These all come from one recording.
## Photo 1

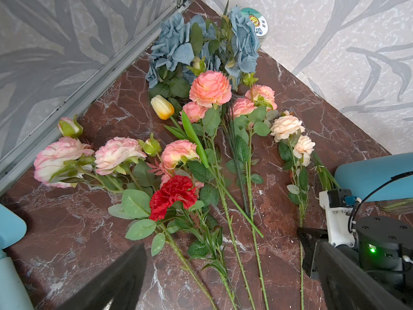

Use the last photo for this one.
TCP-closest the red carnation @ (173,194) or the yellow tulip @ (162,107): the red carnation
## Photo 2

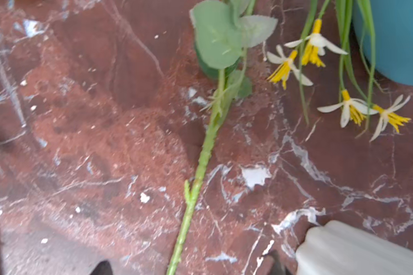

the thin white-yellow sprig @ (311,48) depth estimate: 16.9 centimeters
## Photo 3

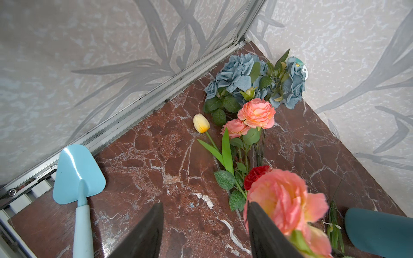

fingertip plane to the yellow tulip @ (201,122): 24.2 centimeters
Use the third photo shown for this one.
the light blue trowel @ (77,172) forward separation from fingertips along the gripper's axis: 12.7 centimeters
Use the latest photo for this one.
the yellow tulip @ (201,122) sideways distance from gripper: left: 1.0 centimeters
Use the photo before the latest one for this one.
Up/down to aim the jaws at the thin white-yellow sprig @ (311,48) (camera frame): up
